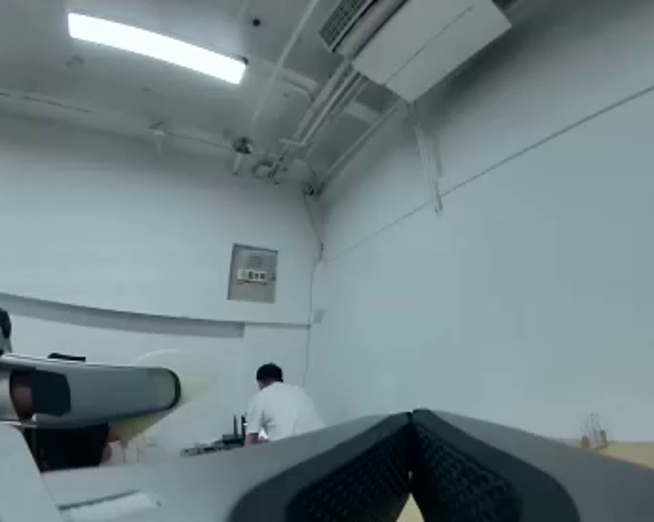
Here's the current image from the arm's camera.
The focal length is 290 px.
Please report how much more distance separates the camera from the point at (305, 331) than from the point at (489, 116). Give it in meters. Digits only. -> 1.41
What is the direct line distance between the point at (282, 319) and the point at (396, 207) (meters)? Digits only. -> 1.44
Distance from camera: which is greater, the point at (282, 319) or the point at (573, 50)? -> point at (282, 319)
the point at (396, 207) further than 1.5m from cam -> Yes
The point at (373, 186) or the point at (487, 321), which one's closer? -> point at (487, 321)
